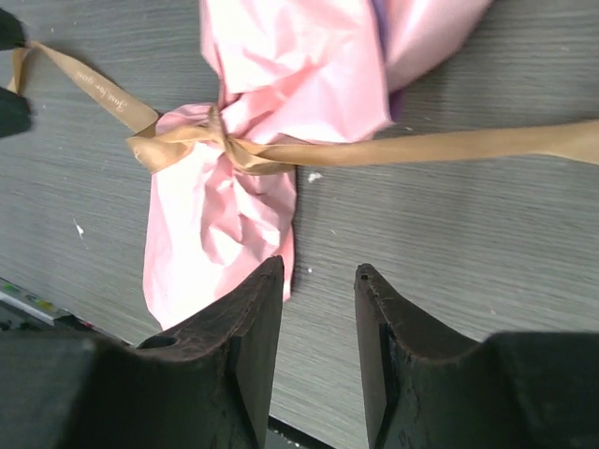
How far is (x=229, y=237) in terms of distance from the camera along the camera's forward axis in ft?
0.799

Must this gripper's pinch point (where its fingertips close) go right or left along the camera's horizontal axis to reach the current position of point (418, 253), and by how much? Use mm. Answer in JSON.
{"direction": "right", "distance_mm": 63}

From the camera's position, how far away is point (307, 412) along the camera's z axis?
0.977 ft

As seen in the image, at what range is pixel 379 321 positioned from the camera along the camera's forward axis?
8.8cm

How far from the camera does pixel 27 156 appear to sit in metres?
0.451

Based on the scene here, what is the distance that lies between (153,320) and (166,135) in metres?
0.209

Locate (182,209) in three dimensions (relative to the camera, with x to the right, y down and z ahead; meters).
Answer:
(-0.070, -0.009, 0.251)

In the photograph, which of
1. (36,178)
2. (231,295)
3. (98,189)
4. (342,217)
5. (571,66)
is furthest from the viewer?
(36,178)

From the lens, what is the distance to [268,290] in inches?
4.49

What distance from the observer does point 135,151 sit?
260 mm

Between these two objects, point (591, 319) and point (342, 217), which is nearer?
point (591, 319)

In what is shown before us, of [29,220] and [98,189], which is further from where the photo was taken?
[29,220]

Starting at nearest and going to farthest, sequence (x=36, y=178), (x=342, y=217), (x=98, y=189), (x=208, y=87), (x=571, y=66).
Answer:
(x=571, y=66) < (x=342, y=217) < (x=208, y=87) < (x=98, y=189) < (x=36, y=178)

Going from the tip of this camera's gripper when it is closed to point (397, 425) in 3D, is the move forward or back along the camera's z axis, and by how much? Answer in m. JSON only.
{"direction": "back", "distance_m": 0.086}

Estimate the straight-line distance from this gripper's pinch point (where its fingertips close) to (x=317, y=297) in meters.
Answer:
0.132

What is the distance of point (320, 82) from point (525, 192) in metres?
0.116

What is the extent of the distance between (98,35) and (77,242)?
0.663ft

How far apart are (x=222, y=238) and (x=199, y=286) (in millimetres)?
40

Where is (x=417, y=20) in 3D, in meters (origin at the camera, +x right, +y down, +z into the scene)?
(0.044, -0.076, 0.147)

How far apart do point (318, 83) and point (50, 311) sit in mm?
444

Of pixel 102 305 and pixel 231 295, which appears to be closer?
pixel 231 295

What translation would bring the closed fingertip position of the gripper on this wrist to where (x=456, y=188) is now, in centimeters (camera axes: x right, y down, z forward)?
(7.9, -3.7, 6.6)

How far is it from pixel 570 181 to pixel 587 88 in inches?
1.70

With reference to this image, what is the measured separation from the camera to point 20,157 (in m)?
0.459

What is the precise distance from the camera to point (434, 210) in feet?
0.734

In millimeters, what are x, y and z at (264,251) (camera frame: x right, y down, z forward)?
(-22, 17, 257)

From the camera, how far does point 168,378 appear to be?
0.046m
